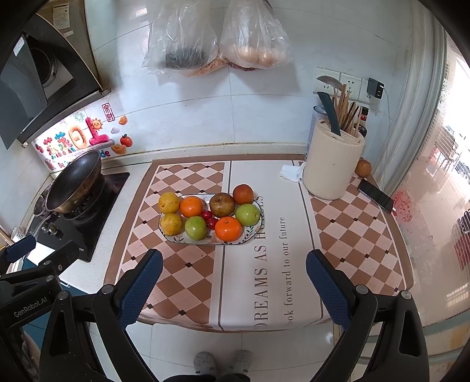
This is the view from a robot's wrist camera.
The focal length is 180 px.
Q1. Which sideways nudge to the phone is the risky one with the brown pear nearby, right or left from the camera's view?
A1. Left

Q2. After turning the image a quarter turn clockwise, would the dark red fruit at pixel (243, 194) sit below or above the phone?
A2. Above

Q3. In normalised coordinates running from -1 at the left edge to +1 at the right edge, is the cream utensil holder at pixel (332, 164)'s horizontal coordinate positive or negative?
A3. Positive

